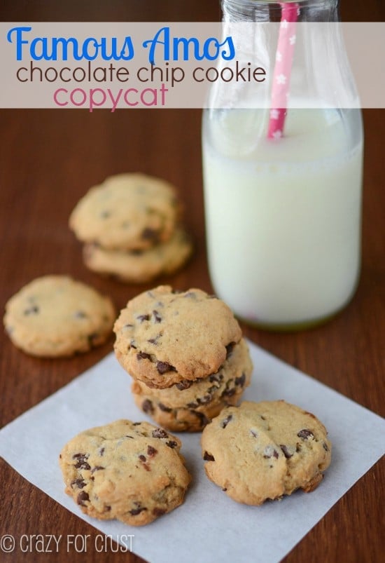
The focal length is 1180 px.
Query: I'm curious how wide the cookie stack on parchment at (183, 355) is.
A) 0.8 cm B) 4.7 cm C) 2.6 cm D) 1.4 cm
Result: B) 4.7 cm
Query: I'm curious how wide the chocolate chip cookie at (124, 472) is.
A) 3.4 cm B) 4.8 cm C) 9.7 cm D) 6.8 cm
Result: B) 4.8 cm
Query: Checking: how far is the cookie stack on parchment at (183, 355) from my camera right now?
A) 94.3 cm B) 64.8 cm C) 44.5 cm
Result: C) 44.5 cm
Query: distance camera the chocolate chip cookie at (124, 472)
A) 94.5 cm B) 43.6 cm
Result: B) 43.6 cm
